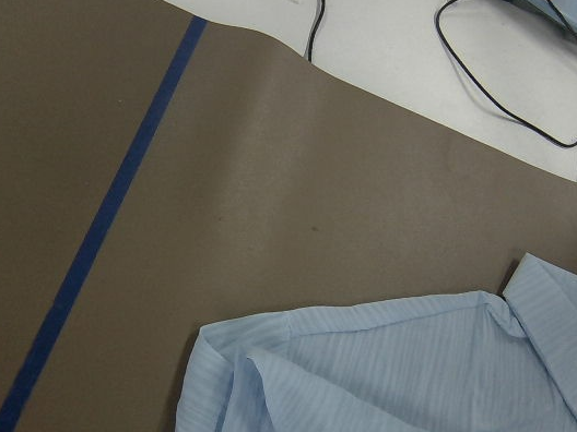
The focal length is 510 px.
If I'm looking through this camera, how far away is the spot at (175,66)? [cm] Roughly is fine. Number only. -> 33
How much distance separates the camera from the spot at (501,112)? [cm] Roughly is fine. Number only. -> 55
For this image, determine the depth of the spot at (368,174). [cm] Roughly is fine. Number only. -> 35
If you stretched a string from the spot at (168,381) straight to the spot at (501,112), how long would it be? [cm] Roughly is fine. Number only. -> 45
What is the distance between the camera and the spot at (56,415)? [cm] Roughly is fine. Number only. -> 25
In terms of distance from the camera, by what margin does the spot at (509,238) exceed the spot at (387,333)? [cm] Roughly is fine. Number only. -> 5
